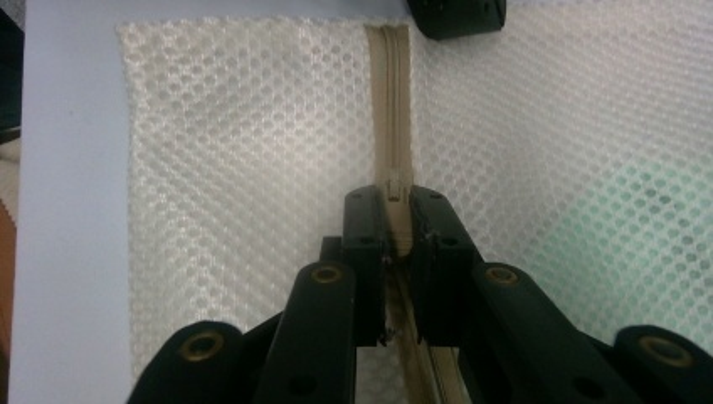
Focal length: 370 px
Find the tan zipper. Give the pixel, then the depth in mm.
[392, 101], 105 millimetres

